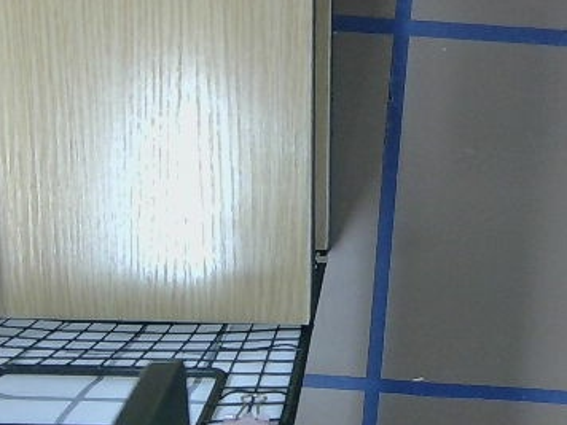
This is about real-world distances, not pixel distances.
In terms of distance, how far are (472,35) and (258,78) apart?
0.143 m

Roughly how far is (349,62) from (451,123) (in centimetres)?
7.5

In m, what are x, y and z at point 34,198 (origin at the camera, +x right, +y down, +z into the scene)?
(-0.139, -0.008, 0.426)

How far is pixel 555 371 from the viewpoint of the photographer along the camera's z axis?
475 mm

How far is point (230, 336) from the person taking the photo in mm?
436

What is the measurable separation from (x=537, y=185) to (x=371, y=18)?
0.150 m

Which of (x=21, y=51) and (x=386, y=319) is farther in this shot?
(x=386, y=319)

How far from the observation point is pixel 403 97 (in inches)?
18.09

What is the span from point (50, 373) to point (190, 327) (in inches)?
3.27

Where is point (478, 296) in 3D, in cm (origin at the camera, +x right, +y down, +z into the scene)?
(12.7, 5.5, 47.4)

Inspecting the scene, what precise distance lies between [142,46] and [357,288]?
0.201m

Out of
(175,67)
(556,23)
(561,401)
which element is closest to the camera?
(175,67)

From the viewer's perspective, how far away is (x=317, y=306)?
48.2 cm

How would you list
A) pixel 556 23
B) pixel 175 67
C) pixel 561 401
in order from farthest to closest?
pixel 561 401 → pixel 556 23 → pixel 175 67

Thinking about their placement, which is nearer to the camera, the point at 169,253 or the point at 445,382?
the point at 169,253

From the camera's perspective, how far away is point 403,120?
0.461 meters

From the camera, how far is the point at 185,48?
40.6 cm

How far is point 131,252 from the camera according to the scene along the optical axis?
426 millimetres

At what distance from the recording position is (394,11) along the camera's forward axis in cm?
45.3

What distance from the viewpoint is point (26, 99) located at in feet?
1.374

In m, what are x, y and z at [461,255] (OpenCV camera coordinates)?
(0.115, 0.028, 0.471)

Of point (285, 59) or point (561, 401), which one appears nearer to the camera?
point (285, 59)
